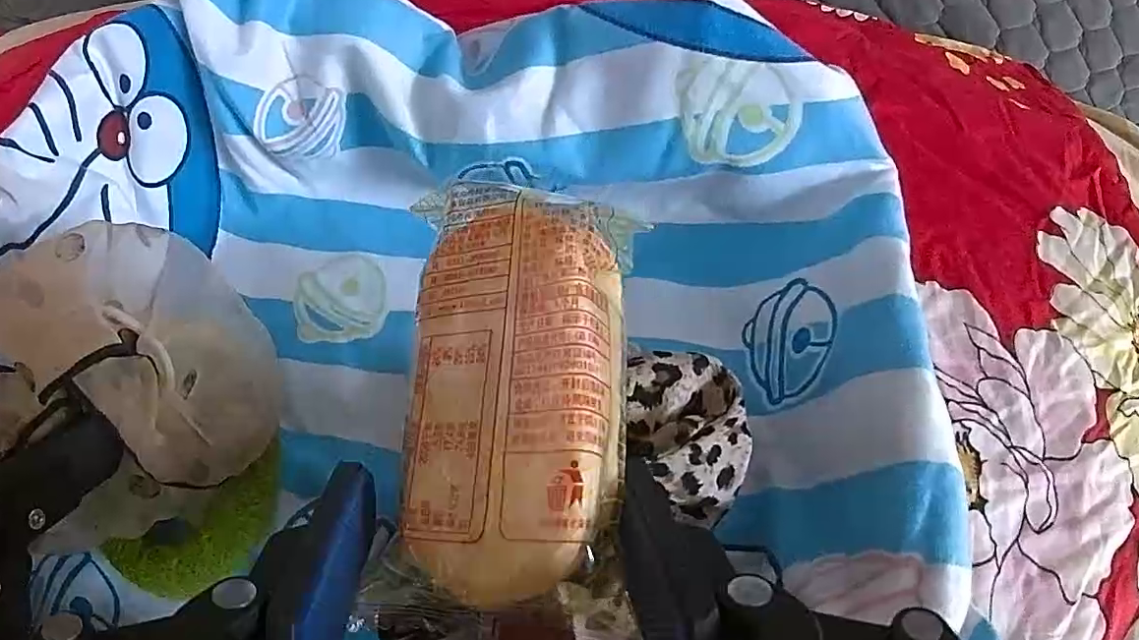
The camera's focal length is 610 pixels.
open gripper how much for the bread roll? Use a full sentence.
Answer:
The width of the bread roll is 3.9 cm.
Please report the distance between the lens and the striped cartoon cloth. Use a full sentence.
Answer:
In camera coordinates, the striped cartoon cloth has a depth of 19.4 cm.
